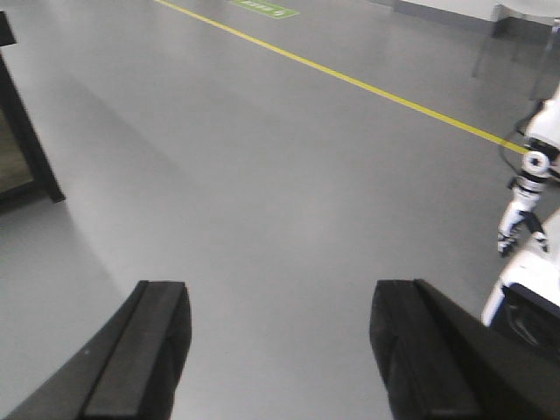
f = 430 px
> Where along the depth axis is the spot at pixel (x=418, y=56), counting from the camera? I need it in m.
approximately 3.09 metres
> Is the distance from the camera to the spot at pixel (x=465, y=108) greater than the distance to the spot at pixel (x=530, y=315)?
yes
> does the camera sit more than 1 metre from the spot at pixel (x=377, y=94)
yes
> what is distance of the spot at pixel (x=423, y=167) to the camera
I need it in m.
approximately 1.97 metres
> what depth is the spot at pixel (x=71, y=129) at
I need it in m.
approximately 2.27 metres
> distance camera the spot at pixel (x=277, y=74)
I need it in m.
approximately 2.86 metres
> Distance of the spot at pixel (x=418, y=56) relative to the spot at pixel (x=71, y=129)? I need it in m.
approximately 2.32 metres
